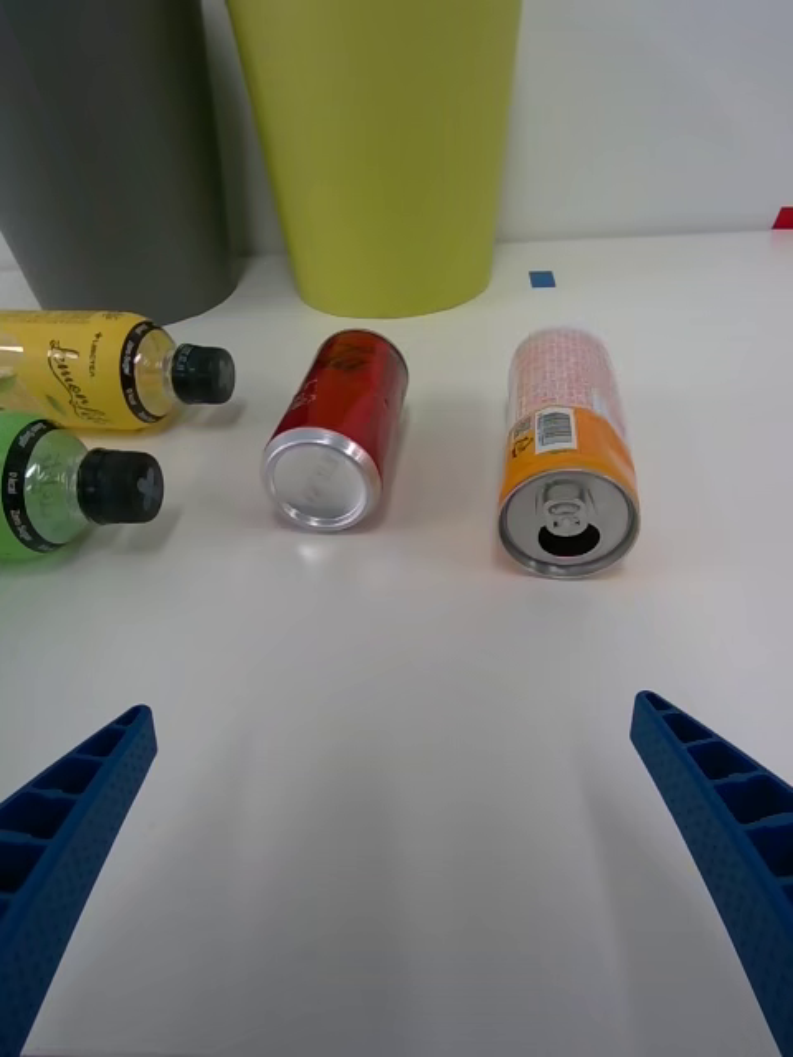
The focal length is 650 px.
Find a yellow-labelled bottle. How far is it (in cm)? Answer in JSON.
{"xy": [91, 367], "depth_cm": 32.8}
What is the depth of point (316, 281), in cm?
47.9
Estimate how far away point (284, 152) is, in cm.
41.8
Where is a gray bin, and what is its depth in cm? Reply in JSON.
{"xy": [108, 151], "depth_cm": 41.3}
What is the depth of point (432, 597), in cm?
25.5
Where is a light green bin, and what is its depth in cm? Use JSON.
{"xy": [385, 141], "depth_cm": 39.6}
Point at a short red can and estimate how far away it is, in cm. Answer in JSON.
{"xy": [342, 426], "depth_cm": 26.3}
